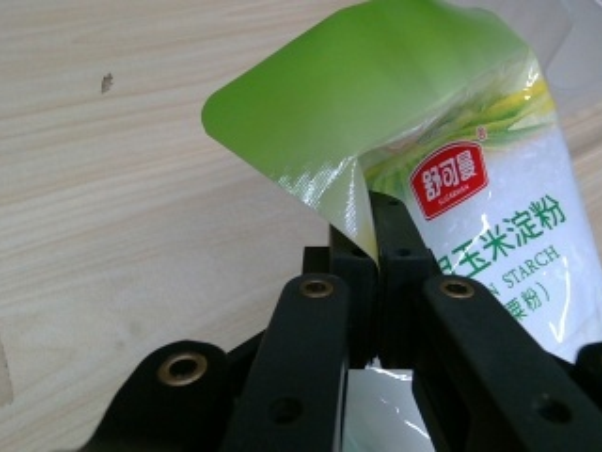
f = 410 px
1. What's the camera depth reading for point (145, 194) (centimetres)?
21.7cm
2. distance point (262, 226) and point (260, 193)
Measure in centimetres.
2.1cm
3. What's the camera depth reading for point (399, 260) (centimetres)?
8.2cm
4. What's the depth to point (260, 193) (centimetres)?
22.7cm
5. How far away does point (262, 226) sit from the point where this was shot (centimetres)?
21.7cm
